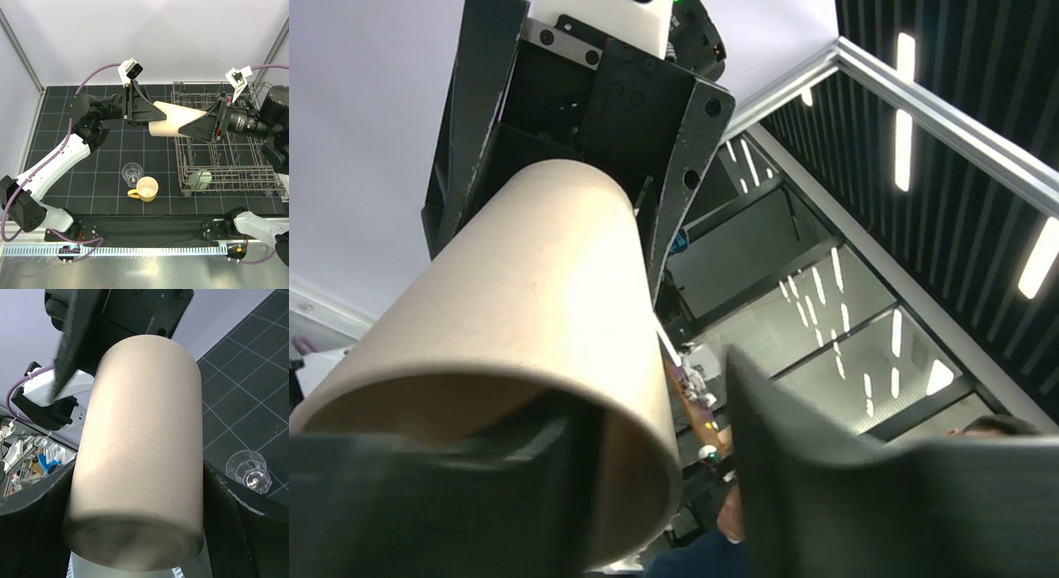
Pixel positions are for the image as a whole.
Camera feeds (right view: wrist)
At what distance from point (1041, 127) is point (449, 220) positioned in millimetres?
3020

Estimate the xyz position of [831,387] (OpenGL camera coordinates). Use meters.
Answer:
(1.470, -0.894, -4.418)

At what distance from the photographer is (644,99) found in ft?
0.702

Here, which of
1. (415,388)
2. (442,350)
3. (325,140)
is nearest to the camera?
(442,350)

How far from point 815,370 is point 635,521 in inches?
182.71

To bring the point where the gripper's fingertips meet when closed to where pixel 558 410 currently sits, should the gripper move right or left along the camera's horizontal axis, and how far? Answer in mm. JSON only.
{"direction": "left", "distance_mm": 19}

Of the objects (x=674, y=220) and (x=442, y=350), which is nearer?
(x=442, y=350)

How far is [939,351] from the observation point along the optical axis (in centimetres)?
422.5

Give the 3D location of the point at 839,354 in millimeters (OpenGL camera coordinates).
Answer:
(1553, -596, -4463)

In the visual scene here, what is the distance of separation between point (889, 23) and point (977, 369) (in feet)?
9.105

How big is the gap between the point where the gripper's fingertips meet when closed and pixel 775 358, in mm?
4645

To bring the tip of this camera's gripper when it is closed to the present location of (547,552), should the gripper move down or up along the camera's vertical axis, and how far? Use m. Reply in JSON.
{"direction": "down", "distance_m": 0.021}

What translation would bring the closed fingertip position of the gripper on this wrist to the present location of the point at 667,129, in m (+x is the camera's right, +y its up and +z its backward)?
(0.000, 0.094, -0.071)

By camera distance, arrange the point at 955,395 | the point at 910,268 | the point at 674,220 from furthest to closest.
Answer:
the point at 910,268, the point at 955,395, the point at 674,220

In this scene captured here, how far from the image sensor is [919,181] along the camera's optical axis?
11.112ft

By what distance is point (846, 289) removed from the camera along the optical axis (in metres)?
4.592

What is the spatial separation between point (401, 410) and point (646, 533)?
6.5 centimetres

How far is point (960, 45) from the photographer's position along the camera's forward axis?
2.474 m

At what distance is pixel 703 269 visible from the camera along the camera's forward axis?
4.932 meters

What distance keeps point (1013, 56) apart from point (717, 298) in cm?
310.3

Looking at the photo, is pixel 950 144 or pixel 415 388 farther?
pixel 950 144

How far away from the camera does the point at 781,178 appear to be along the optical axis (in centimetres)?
491.8

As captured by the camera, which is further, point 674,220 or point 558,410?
point 674,220

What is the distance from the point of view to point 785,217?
4.872m

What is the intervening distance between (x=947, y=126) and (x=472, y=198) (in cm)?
68.5

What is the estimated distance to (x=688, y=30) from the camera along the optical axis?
265 mm

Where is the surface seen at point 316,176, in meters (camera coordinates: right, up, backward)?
(-0.461, 0.147, -0.601)
